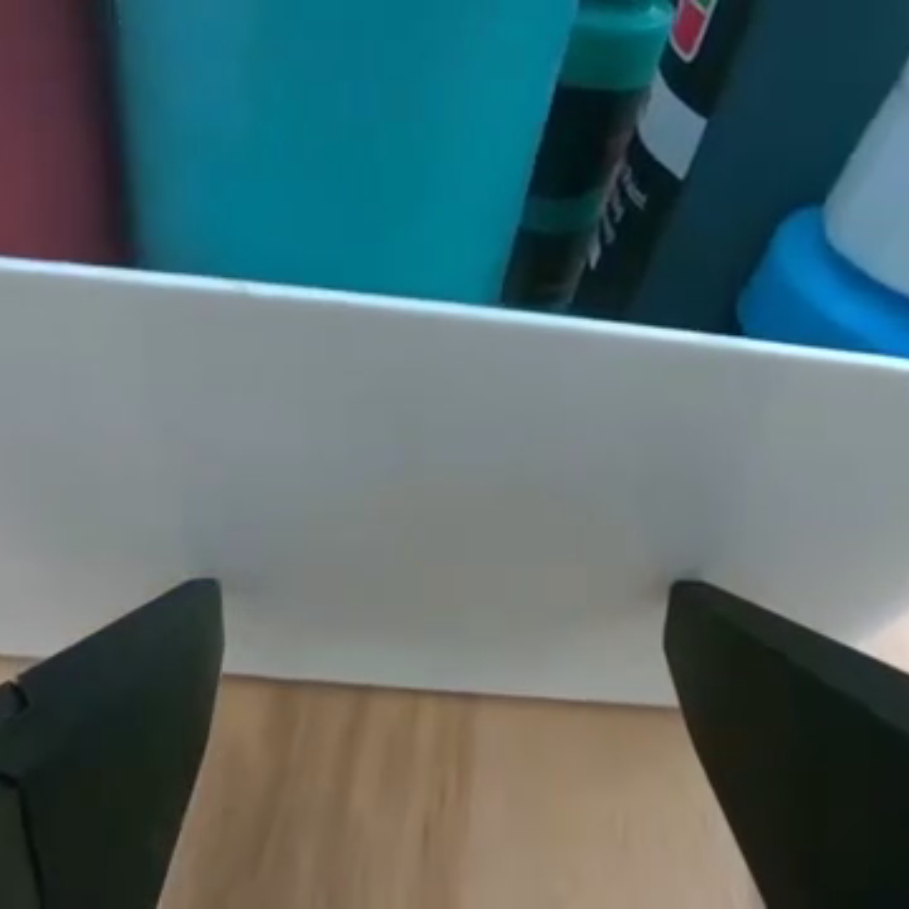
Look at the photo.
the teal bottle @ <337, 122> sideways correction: 16 millimetres to the left.
